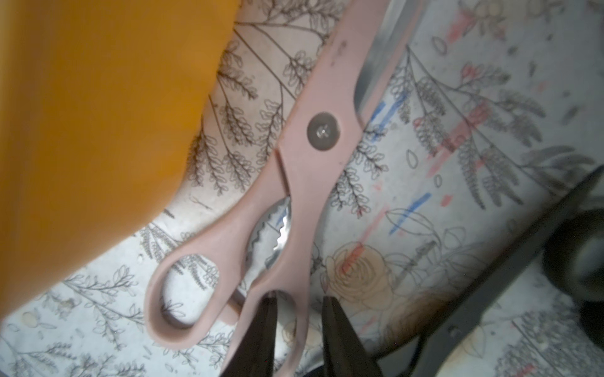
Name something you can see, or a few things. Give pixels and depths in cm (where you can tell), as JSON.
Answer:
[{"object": "storage box", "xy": [98, 131]}, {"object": "pale pink scissors", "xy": [321, 131], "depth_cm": 7.0}, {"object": "table", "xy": [457, 228], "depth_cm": 8.5}]

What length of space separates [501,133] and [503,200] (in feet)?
0.08

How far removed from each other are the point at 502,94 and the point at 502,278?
64mm

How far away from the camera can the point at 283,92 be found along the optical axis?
7.9 centimetres

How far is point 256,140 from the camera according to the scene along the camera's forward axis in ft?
0.27

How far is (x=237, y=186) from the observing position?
88 mm

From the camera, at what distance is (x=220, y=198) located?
0.294 feet

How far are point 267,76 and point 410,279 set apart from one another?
97 millimetres

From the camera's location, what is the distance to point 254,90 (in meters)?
0.08

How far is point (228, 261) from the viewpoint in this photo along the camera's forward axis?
8.7cm

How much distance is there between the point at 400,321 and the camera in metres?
0.10

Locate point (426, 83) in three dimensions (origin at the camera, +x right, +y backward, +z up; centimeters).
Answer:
(4.5, -7.5, 3.5)

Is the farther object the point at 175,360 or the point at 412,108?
the point at 175,360

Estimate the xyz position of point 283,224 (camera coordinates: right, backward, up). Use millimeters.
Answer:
(-6, -90, -14)

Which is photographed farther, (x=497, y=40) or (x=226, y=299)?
(x=226, y=299)

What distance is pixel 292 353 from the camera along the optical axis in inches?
3.77

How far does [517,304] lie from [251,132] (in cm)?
13.0
